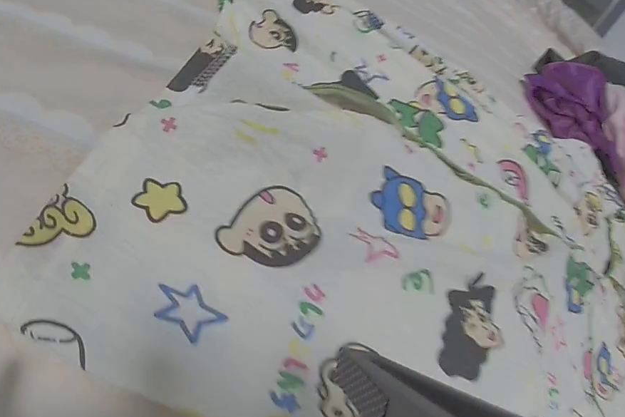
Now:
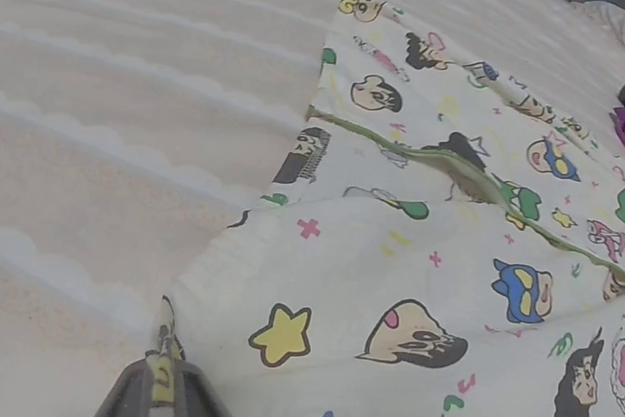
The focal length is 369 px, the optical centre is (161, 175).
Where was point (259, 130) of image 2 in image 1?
[97, 62]
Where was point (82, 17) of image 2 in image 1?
out of view
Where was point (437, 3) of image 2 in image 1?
out of view
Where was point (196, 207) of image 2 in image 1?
[10, 130]
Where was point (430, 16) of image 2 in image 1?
out of view
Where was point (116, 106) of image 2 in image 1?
out of view
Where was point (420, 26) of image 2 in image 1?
out of view
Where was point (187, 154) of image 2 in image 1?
[16, 81]
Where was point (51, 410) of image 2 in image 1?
out of view
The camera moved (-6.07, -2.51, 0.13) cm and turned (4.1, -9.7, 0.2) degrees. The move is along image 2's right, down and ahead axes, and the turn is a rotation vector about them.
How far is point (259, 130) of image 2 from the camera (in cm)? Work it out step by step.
Match in image 1: (97, 62)
Lens distortion: small
With the camera's turn undone = (97, 62) rotated by (-4.1, 9.7, -0.2) degrees = (160, 92)
Parallax in x = 160 - 259 = -99 px
Pixels from centre = 160 - 161 = -1 px
Depth = (focal length * move right - pixels from centre * move ahead) / parallax = (369 * (-6.07) - (-1) * 0.13) / (-99) = (-2239.83 - (-0.13)) / (-99) = -2239.7 / (-99) = 22.6 cm
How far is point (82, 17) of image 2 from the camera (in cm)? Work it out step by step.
Match in image 1: out of view, so can't triangulate
Depth ≈ 29.8 cm
